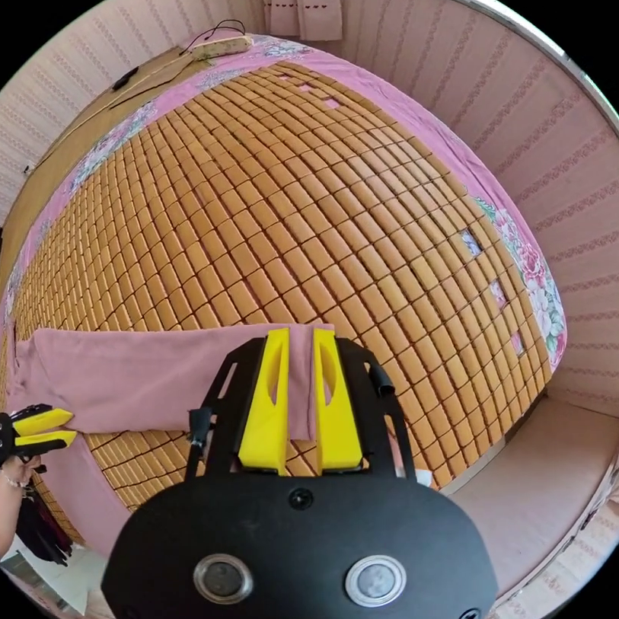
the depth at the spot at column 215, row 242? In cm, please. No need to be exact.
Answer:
24 centimetres.
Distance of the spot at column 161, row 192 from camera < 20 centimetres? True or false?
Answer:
False.
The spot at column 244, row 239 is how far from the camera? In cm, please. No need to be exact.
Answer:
24 centimetres.
